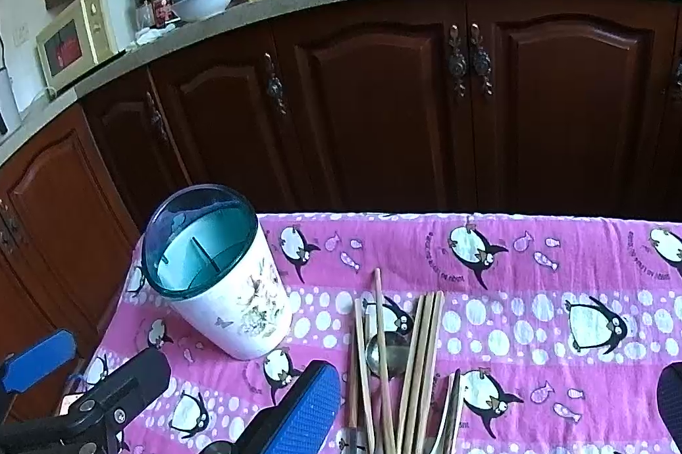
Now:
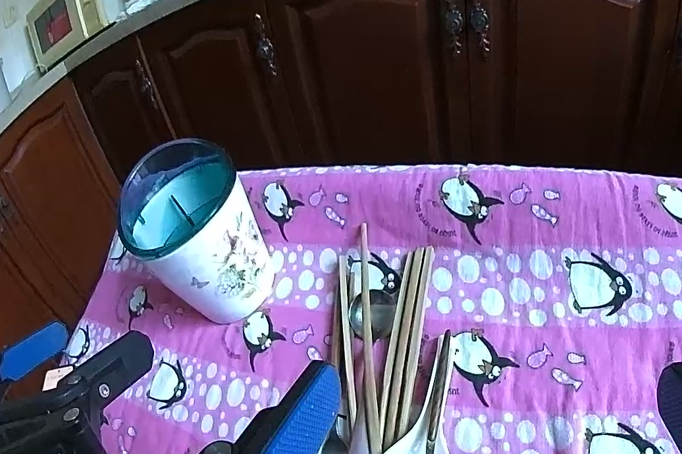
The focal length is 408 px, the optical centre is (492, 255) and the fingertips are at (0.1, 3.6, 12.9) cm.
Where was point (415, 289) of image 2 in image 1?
[426, 330]
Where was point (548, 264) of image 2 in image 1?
[549, 308]
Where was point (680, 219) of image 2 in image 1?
[672, 262]
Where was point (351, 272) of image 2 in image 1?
[366, 314]
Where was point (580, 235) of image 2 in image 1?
[579, 280]
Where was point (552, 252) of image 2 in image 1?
[553, 296]
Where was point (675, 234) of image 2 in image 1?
[668, 276]
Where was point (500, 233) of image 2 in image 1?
[505, 279]
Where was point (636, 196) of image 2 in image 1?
[631, 242]
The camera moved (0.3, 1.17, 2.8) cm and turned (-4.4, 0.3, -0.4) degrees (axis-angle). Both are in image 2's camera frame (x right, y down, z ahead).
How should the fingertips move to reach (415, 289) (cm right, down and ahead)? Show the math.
In image 1: (426, 330)
Lens distortion: small
Without the rotation = (426, 330) rotated by (4.4, -0.3, 0.4) degrees = (424, 298)
Disparity in x = 424 - 415 = 9 px, too small to triangulate
Depth ≈ 32.0 cm
Right of the camera ≈ -6.2 cm
Down from the camera ≈ 2.7 cm
From the fingertips = (right, down, depth) - fingertips = (-6.2, 2.7, 32.0) - (0.1, 3.6, 12.9) = (-6.3, -0.9, 19.1) cm
Between the fingers? no
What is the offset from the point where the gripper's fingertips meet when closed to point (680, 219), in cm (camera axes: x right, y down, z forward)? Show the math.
In image 1: (672, 262)
Lens distortion: too large to triangulate
Depth ≈ 32.8 cm
Right of the camera ≈ 16.4 cm
Down from the camera ≈ -3.2 cm
From the fingertips = (right, down, depth) - fingertips = (16.4, -3.2, 32.8) - (0.1, 3.6, 12.9) = (16.3, -6.8, 19.9) cm
Between the fingers? no
